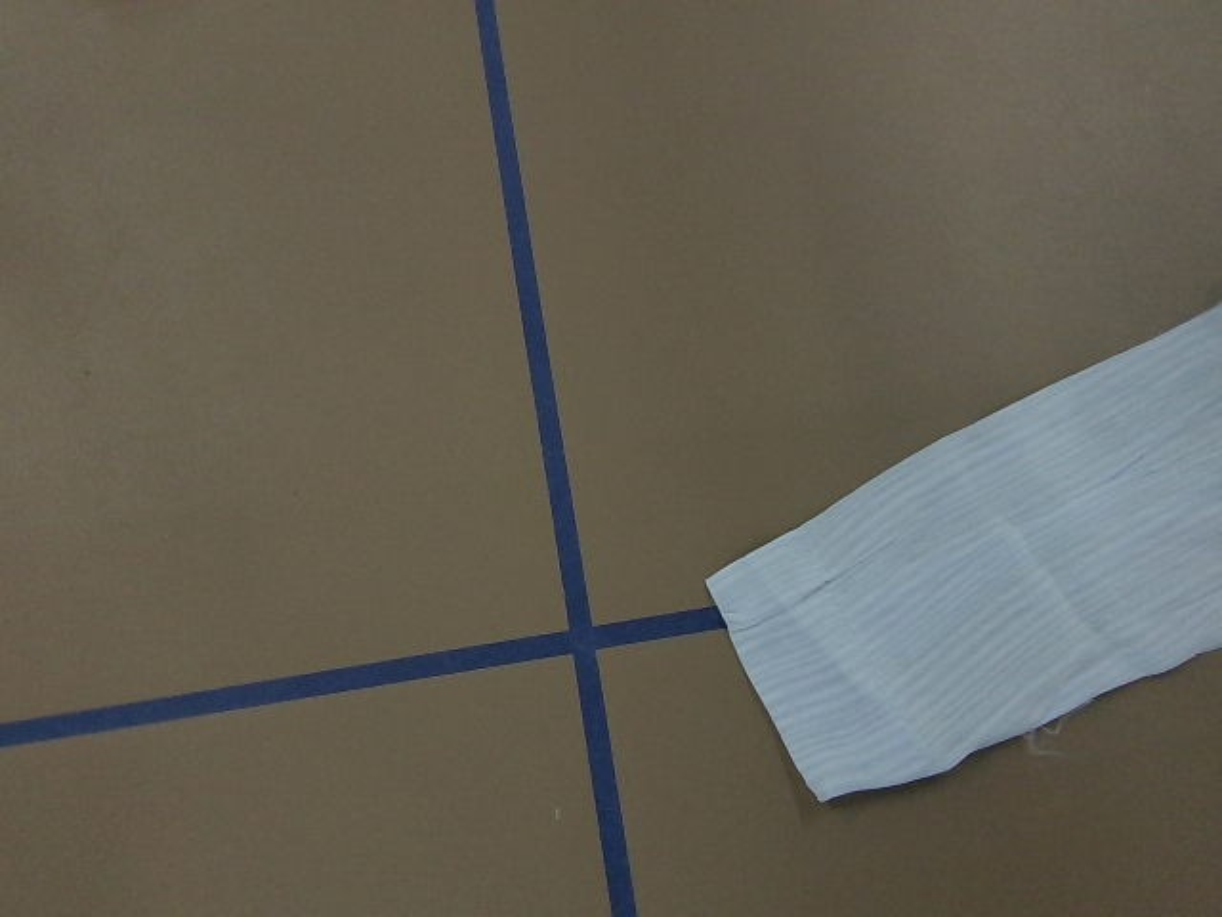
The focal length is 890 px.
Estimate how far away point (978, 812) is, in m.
0.356
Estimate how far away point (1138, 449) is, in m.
0.390
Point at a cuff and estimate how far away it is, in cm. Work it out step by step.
Pixel: (934, 660)
Edge pixels: (956, 432), (1084, 703)
Apparent span = √((1084 − 956)² + (703 − 432)²) = 300 px
True span ≈ 12.3 cm
Depth = focal length × true span ÷ apparent span = 890 × 12.3 ÷ 300 = 36.5 cm
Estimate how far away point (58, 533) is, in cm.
39.2
